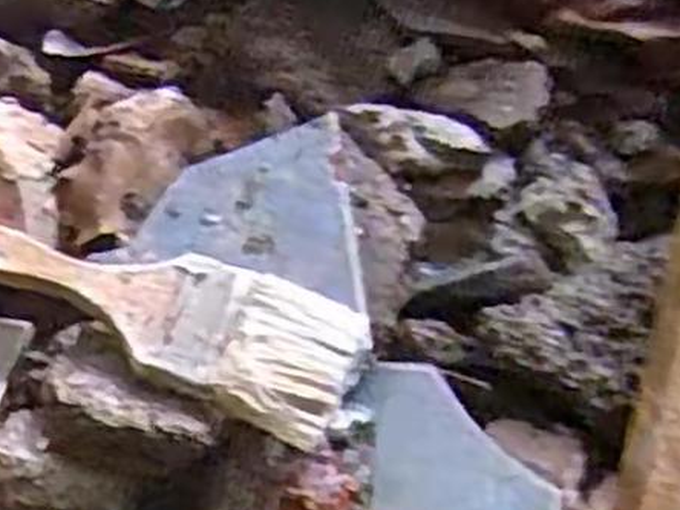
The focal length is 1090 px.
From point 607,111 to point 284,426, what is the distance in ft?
0.859

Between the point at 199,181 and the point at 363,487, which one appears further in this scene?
the point at 199,181

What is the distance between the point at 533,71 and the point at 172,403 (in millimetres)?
276

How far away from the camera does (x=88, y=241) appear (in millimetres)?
522

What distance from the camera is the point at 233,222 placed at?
51.7 cm

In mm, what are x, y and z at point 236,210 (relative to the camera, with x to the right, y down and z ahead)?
(-50, -21, 519)

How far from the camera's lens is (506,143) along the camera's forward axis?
56.2cm

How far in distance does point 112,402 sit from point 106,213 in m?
0.111

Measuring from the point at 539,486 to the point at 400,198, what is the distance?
0.500 feet

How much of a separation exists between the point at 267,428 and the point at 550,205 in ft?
0.633

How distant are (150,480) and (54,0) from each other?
0.314 m

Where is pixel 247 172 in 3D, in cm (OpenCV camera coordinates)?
(-4.5, -4.0, 53.0)

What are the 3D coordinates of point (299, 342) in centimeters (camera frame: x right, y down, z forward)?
(-1.8, 3.7, 46.4)

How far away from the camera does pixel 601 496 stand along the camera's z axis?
1.581 feet

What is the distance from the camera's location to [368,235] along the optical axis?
511 millimetres

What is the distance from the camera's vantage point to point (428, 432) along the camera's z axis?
1.600 feet

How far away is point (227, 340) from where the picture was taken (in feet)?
1.514

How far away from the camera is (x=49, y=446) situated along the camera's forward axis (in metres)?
0.455

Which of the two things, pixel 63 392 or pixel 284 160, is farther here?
pixel 284 160

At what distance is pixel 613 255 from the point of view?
53.7cm

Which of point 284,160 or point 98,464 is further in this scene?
point 284,160
